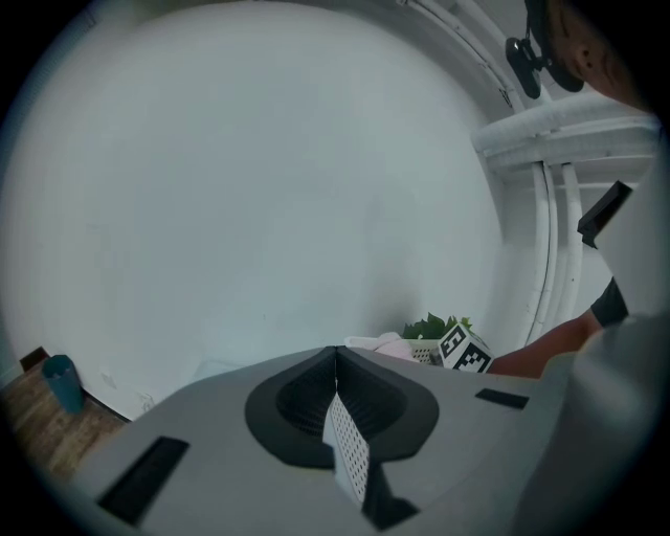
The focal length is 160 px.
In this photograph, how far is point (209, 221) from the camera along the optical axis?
0.345 meters

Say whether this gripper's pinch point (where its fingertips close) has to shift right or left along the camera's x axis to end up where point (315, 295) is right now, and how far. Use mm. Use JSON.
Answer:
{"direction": "left", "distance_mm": 60}

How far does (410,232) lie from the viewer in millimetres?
536

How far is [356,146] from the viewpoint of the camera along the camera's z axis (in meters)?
0.429

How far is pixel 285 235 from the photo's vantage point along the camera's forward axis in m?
0.412

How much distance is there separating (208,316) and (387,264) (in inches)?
22.94

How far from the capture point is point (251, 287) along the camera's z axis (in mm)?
404

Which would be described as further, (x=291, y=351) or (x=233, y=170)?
(x=291, y=351)

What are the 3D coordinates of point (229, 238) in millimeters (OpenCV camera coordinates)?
(-272, -83, 369)

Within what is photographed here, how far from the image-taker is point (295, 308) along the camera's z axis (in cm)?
44.8

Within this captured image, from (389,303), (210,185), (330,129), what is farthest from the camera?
(389,303)

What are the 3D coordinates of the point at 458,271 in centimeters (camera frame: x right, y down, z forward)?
(61.6, 1.1, 65.9)

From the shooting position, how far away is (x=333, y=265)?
465mm

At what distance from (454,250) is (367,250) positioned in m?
0.483

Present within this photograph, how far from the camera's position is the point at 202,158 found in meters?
0.307

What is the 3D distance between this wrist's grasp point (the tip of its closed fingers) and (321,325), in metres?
0.392

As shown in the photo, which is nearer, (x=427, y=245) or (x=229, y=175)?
(x=229, y=175)

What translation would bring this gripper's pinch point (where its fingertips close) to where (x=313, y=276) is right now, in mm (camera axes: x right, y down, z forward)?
(-64, -32, 342)

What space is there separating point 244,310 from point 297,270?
0.191m

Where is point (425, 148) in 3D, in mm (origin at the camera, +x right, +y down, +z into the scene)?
(389, -512, 509)

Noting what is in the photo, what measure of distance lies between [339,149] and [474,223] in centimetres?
79.6

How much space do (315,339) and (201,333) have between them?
35.2 cm

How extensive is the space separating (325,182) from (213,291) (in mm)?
441

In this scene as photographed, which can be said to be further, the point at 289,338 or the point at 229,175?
the point at 289,338

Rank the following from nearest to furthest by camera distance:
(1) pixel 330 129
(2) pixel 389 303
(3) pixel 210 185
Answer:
(3) pixel 210 185, (1) pixel 330 129, (2) pixel 389 303

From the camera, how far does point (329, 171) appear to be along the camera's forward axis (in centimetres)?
41.9

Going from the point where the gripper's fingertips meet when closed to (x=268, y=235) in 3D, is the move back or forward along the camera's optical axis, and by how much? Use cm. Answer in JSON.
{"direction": "forward", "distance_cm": 28.9}
